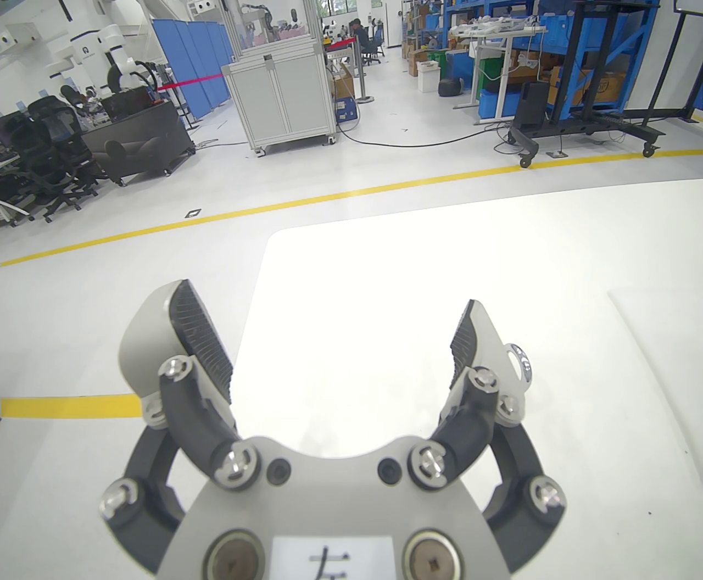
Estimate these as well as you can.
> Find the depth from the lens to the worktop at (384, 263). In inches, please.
15.2
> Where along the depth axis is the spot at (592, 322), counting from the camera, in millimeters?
272
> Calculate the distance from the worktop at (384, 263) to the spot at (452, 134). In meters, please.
2.693
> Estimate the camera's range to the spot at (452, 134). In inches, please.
95.7
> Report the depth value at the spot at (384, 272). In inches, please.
14.7
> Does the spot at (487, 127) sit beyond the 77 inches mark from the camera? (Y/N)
Y
